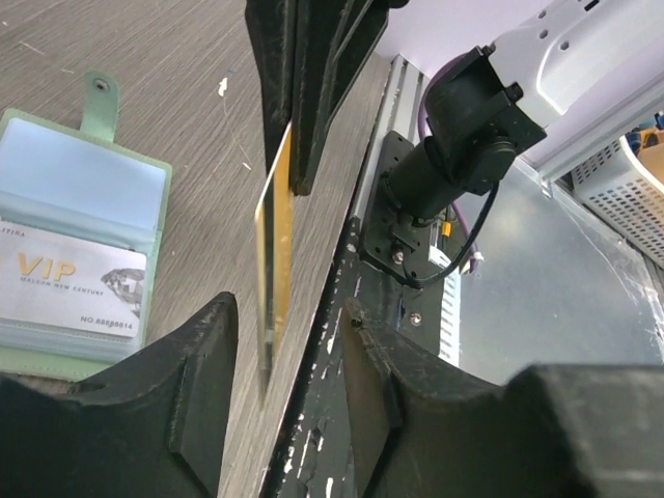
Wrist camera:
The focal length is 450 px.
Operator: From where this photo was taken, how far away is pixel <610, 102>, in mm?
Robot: 649 millimeters
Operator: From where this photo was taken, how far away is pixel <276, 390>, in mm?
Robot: 273 millimeters
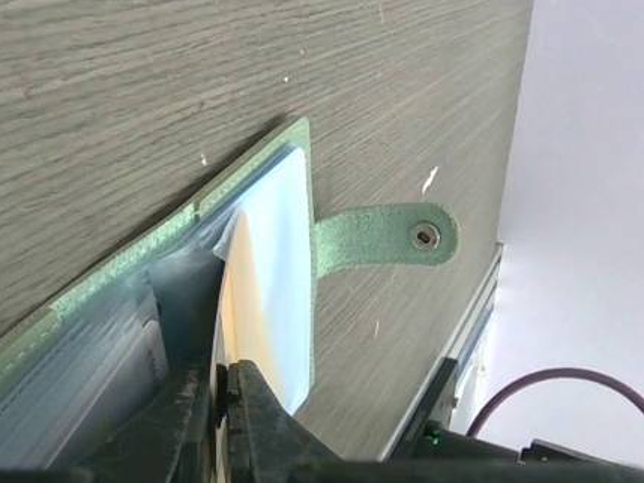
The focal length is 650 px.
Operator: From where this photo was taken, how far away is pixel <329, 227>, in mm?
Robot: 217 millimeters
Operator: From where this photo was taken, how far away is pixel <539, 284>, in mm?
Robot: 689 millimeters
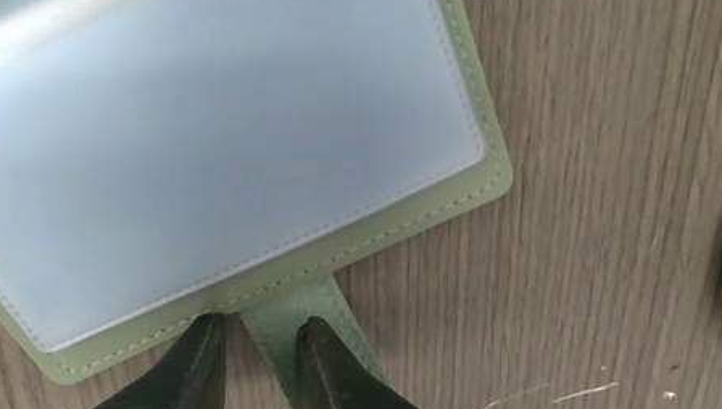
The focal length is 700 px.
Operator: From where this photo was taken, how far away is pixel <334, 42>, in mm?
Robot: 119 millimeters
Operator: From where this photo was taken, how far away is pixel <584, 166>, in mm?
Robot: 154 millimeters
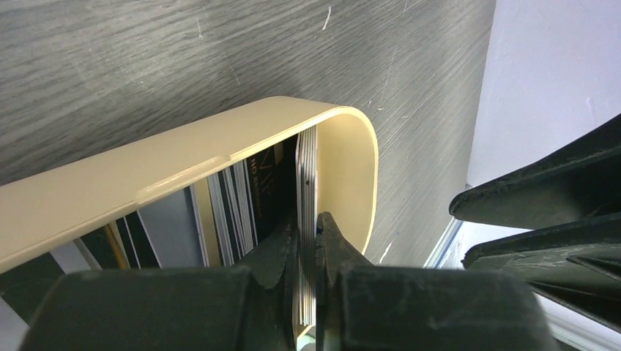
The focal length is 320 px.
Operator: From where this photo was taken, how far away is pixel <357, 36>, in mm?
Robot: 185 millimeters
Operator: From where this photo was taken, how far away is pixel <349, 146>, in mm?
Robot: 149 millimeters
